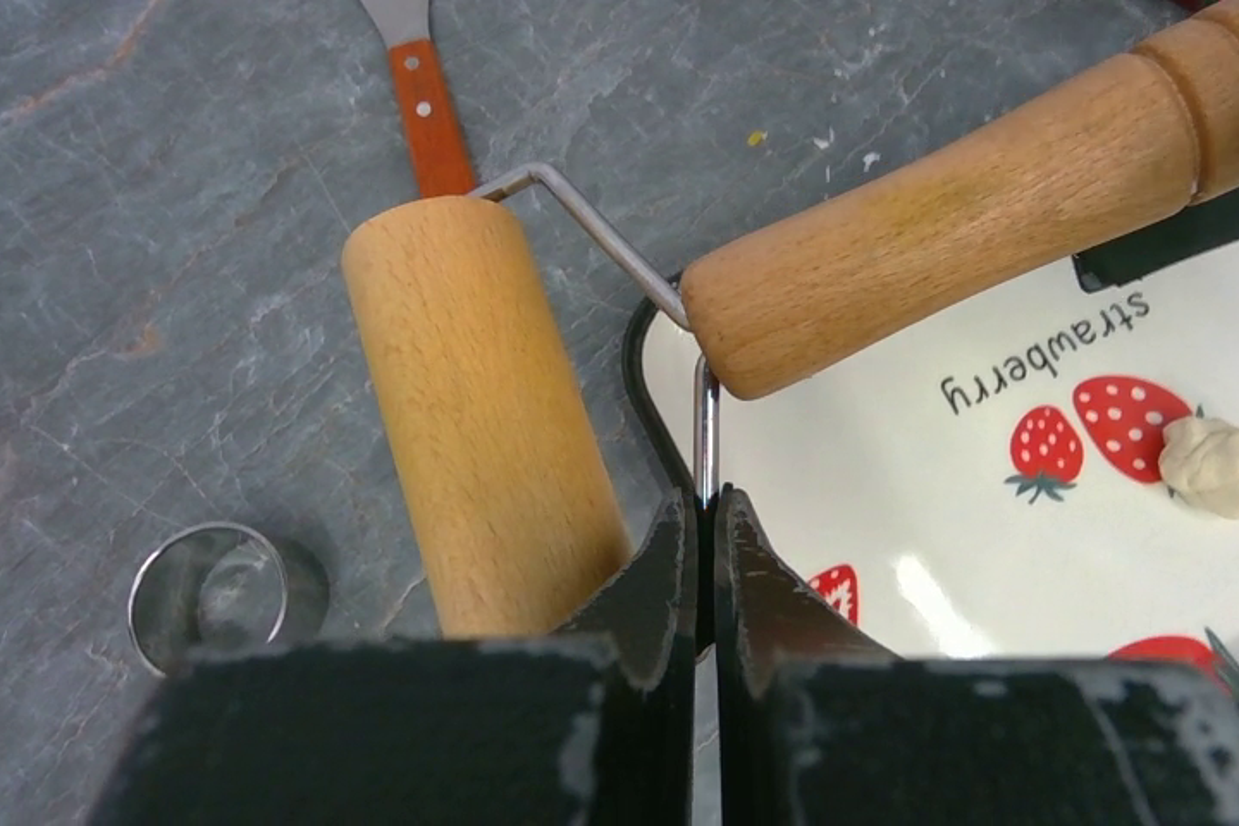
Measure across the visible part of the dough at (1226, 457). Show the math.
Actual span ≈ 3.6 cm
Opposite edges: (1208, 511), (1237, 427)
Span in pixels = √((1237 - 1208)² + (511 - 427)²) = 89 px
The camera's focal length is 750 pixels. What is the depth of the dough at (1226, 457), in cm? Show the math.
Distance = focal length · actual span / span in pixels = 750 · 3.6 / 89 = 30.3 cm
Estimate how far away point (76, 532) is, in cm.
31.7
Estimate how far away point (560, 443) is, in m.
0.142
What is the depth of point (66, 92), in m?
0.370
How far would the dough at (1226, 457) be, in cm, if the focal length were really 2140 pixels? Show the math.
Distance = focal length · actual span / span in pixels = 2140 · 3.6 / 89 = 86.6 cm
